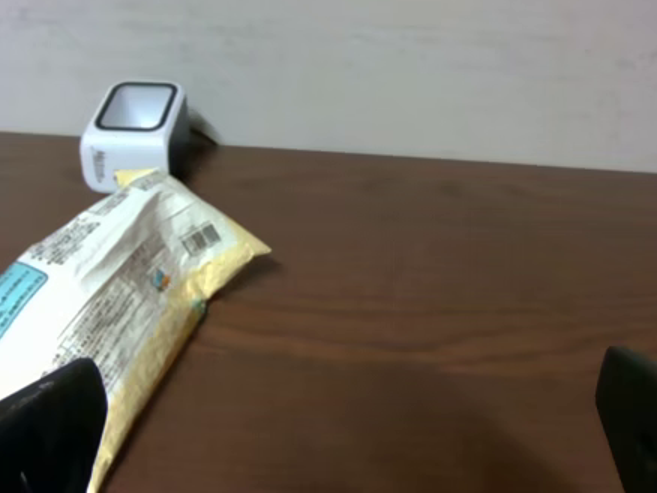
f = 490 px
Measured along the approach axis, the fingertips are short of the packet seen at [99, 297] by 6.2 in.
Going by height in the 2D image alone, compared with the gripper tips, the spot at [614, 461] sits lower.
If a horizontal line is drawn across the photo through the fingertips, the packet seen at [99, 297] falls above it.
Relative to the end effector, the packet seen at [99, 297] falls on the left.
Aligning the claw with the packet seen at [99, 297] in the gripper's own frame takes 5.4 in left and 3.2 in down.
